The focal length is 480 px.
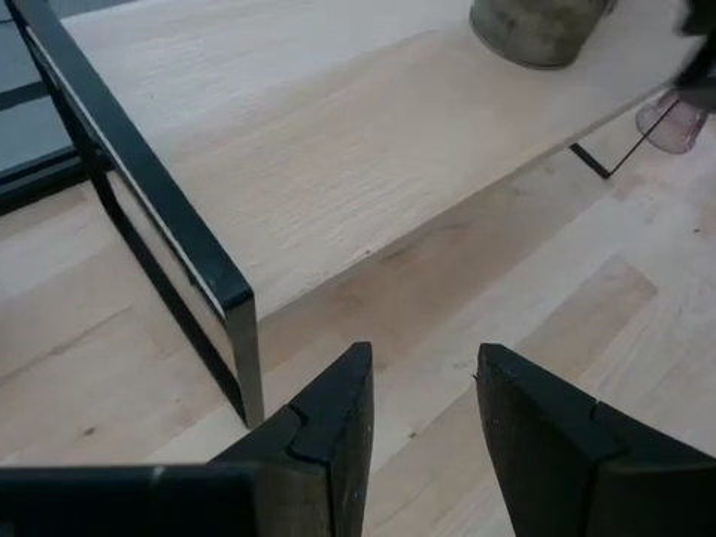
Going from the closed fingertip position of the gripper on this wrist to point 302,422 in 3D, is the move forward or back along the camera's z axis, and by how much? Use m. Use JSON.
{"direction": "back", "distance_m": 0.039}

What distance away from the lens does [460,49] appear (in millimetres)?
291

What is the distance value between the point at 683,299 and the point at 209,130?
40.7cm

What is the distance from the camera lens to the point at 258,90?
24.9 cm

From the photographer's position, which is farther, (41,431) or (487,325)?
(487,325)

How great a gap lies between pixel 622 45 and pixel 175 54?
28.7 cm

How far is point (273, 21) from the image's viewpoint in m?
0.277

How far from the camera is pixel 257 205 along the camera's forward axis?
214 mm

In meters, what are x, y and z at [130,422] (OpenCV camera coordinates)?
(-0.139, 0.095, 0.299)

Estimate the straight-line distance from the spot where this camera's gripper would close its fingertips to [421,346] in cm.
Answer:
24.7

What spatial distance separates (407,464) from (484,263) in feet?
0.567

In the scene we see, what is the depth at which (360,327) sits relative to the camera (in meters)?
0.352

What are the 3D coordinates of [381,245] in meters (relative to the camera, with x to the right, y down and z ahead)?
(0.010, -0.010, 0.212)

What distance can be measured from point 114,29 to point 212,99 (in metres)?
0.069

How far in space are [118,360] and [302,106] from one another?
7.96 inches

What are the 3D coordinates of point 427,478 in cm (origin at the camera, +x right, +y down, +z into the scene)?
(4.5, 13.5, 30.7)

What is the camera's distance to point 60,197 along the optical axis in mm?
369

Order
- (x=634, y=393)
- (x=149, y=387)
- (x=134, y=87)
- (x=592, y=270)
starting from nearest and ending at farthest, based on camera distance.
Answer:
(x=134, y=87) → (x=149, y=387) → (x=634, y=393) → (x=592, y=270)

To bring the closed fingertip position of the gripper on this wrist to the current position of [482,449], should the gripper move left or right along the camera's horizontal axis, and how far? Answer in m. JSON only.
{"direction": "right", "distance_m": 0.070}

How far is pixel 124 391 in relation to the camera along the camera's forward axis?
30.8 cm

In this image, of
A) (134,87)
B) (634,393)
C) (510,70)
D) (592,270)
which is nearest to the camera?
(134,87)

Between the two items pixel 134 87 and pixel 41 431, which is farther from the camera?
pixel 41 431

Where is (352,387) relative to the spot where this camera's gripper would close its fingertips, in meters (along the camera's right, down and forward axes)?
(-0.015, 0.000, -0.027)

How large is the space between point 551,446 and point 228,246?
160mm

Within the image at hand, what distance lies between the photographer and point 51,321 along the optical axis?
32.3cm

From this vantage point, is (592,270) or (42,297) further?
(592,270)

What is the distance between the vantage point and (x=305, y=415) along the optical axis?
7.2 centimetres
